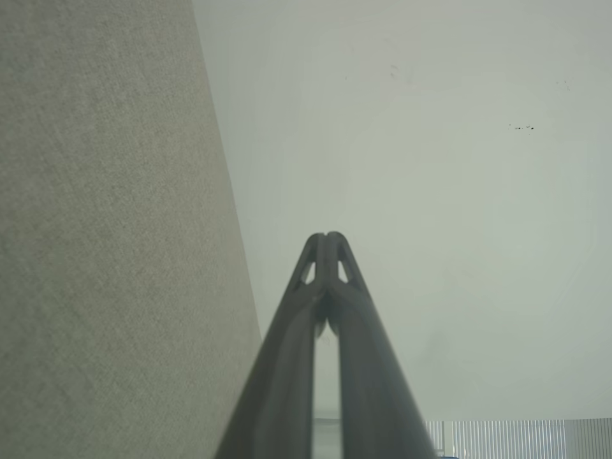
**Question:** Of the spot at (x=187, y=255) and the spot at (x=228, y=328), which is a longer way from the camera? Format: JSON
**Answer:** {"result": "spot at (x=228, y=328)"}

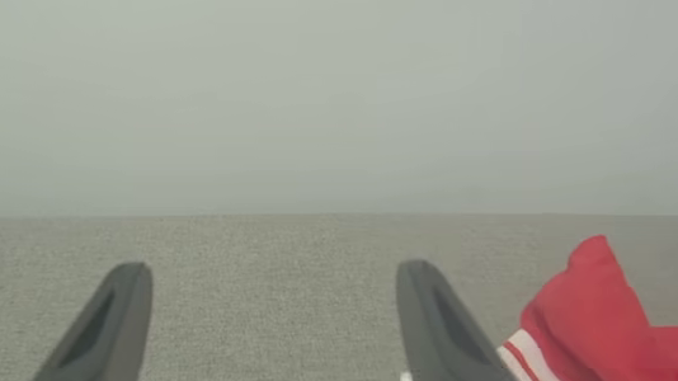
**Question:** Of the spot at (x=653, y=136) and the spot at (x=239, y=315), which is a longer way from the camera? Format: JSON
**Answer:** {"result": "spot at (x=653, y=136)"}

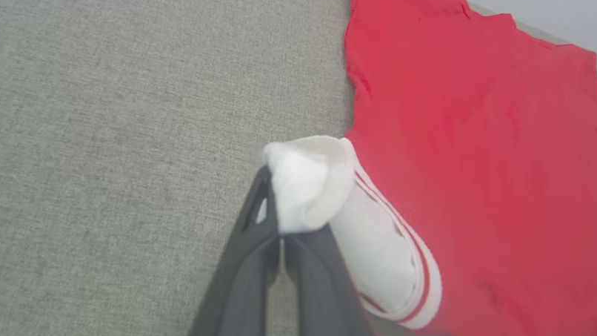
**Question:** Of the spot at (x=180, y=54) and the spot at (x=322, y=1), which is a longer way from the camera? Format: JSON
**Answer:** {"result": "spot at (x=322, y=1)"}

